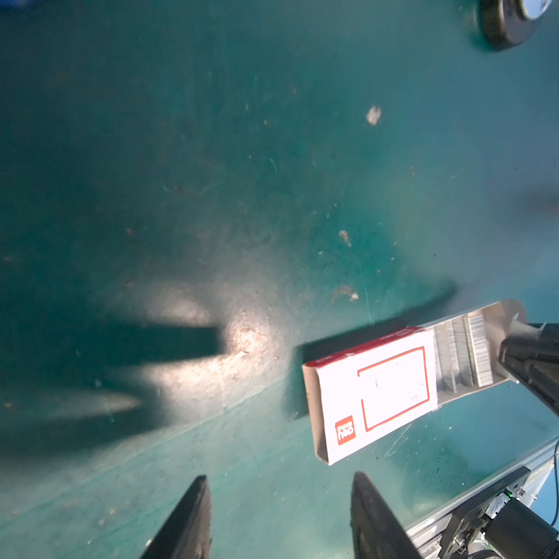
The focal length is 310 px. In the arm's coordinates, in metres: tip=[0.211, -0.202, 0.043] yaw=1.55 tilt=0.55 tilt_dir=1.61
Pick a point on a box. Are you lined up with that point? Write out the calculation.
Box: pixel (377, 385)
Spot straight below the gripper: (232, 403)
Error right in the picture: about 0.065 m
Error up in the picture: about -0.011 m (measured parallel to the ground, though from here the point appears above the landing spot)
Picture right, in the arm's axes = (cos(yaw), sin(yaw)) = (cos(1.55), sin(1.55)) = (0.021, 1.000)
Picture up, in the arm's axes = (-sin(yaw), cos(yaw)) = (-1.000, 0.021)
Move = error right * picture right + error up * picture up = 0.065 * (0.021, 1.000) + (-0.011) * (-1.000, 0.021) = (0.012, 0.065) m
New position = tip + move = (0.211, -0.202) + (0.012, 0.065) = (0.223, -0.137) m
Distance to move = sqrt(0.012^2 + 0.065^2) = 0.066 m
Lined up (within 0.02 m)? 0.066 >= 0.02, so no
